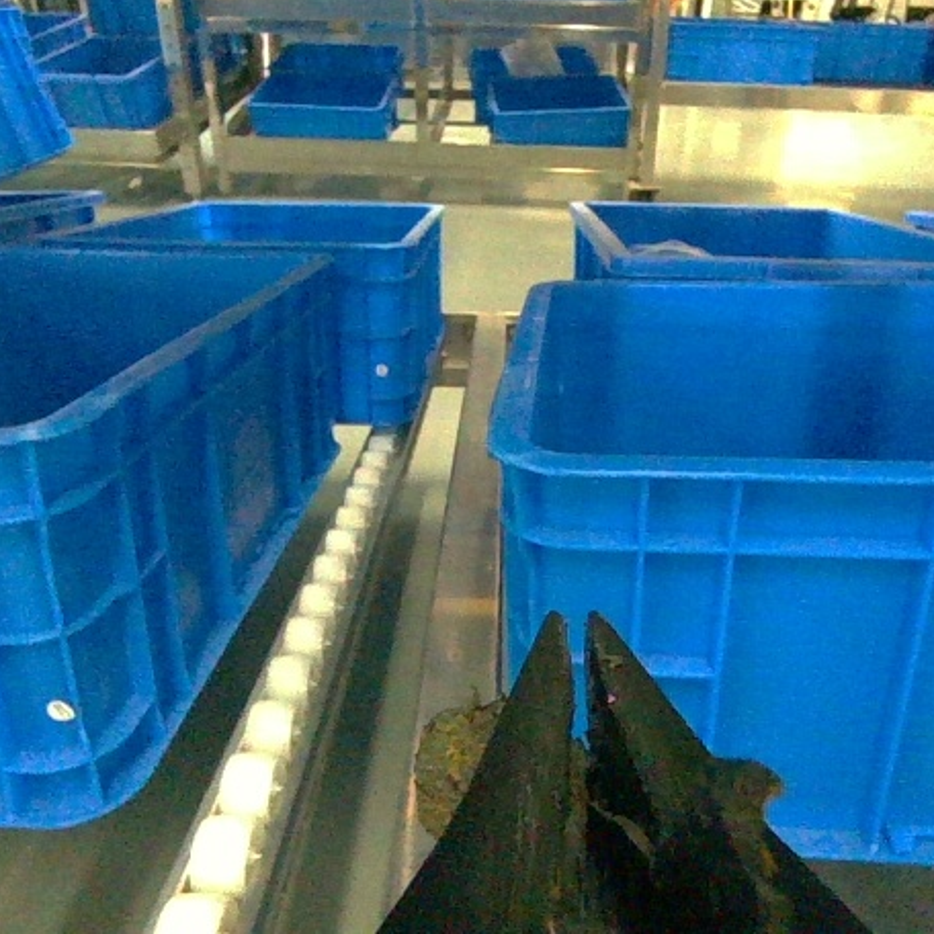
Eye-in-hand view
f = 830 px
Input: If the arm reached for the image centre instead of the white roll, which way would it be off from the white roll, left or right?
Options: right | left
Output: right
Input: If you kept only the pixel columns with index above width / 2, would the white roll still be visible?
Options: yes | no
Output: no
